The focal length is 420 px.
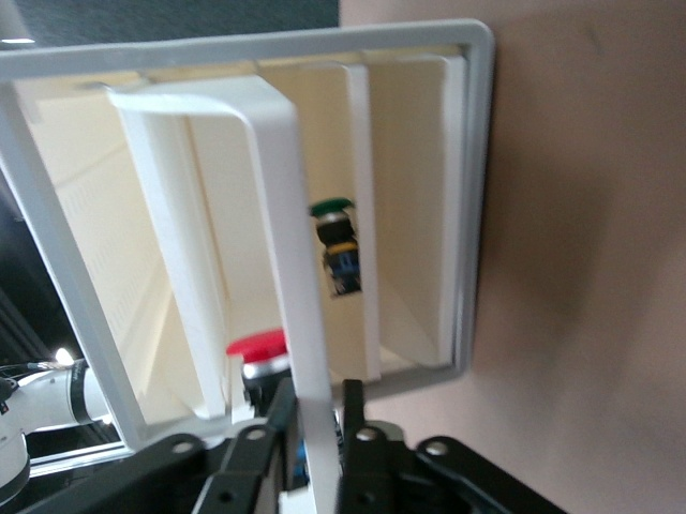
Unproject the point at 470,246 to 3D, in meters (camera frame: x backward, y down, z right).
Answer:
(-0.318, -0.011, 0.095)

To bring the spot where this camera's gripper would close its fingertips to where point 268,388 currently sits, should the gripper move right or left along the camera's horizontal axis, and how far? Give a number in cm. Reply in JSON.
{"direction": "left", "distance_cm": 2.8}

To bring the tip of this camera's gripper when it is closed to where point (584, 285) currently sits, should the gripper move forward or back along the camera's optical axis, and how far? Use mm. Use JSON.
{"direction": "forward", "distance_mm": 54}

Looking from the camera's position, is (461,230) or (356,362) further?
(356,362)

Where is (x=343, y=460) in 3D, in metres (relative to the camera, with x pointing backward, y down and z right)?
(-0.107, 0.052, -0.001)

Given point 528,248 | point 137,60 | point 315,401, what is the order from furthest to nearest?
point 528,248
point 137,60
point 315,401

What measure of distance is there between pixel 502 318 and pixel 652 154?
0.523 ft

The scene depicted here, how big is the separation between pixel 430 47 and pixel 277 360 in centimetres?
20.6

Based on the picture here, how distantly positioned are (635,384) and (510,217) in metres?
0.122

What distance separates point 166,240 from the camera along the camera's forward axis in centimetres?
26.4

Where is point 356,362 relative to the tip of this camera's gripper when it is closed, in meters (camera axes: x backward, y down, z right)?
(-0.200, 0.026, 0.019)

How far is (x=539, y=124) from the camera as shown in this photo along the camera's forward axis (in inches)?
9.22

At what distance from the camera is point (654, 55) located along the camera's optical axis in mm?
164

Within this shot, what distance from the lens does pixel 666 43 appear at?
160 millimetres

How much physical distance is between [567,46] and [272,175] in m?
0.184

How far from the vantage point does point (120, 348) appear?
0.311 metres

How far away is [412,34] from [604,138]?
123mm

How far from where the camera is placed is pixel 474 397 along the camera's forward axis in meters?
0.369

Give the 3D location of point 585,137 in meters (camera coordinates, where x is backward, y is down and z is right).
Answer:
(-0.204, -0.061, 0.118)

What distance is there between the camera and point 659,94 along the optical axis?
0.164 meters

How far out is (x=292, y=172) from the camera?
0.108 meters

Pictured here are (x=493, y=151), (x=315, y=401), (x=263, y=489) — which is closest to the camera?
(x=263, y=489)

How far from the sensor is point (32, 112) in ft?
0.768

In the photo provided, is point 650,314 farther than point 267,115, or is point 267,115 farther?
point 650,314

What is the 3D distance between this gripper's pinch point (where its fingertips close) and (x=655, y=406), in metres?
0.152

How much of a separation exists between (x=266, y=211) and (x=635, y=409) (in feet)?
0.658

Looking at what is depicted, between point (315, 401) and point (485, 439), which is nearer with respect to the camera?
point (315, 401)
